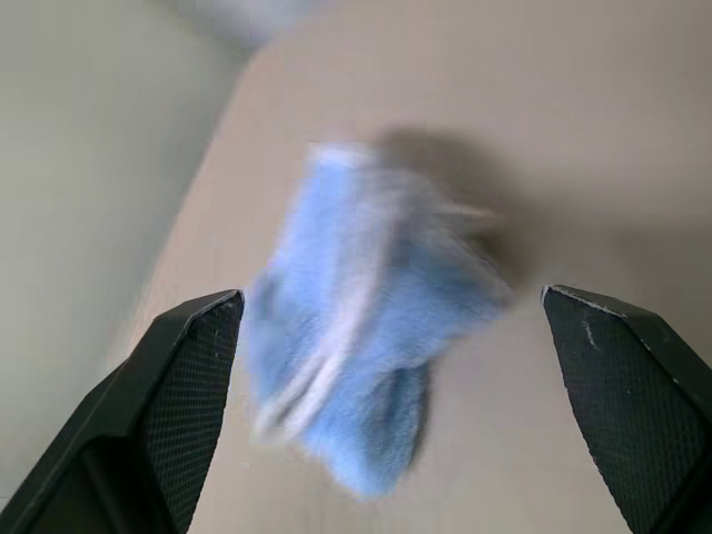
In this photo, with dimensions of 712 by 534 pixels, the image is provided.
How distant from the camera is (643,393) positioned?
0.07 m

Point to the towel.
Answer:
(367, 324)

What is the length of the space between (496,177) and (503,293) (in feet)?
0.16

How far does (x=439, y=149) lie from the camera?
206 mm

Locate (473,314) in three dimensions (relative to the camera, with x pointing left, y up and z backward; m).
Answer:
(-0.044, -0.017, -0.159)

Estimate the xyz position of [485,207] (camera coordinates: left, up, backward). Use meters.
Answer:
(-0.052, 0.023, -0.169)

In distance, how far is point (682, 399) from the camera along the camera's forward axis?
6.0cm

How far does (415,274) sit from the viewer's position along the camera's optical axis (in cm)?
16.3

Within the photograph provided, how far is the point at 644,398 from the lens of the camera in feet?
0.22

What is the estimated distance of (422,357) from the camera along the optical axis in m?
0.17

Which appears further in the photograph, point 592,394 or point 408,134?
point 408,134

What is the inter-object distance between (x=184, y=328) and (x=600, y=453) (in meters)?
0.08

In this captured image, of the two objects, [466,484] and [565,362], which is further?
[466,484]

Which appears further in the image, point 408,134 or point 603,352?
point 408,134

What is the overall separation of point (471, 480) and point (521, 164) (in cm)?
11.5

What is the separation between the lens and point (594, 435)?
82 mm

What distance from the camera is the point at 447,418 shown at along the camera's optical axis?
160 millimetres
